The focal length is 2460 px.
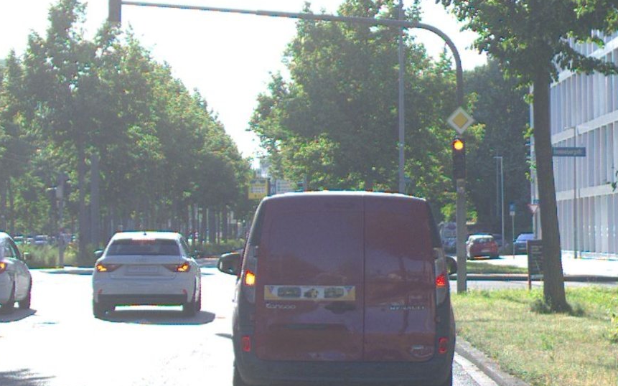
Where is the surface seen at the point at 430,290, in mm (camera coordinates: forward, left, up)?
(18788, -925, -738)

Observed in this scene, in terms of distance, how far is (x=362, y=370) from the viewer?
1875 centimetres

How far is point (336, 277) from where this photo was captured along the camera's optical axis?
18816 mm

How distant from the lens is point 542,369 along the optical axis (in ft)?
73.4

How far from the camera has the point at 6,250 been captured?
137 ft

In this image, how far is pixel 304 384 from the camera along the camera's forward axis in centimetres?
1943

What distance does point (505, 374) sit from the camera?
23.3m

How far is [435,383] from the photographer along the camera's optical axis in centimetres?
1928

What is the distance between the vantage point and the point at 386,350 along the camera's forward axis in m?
18.8

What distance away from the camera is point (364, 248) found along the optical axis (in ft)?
61.8
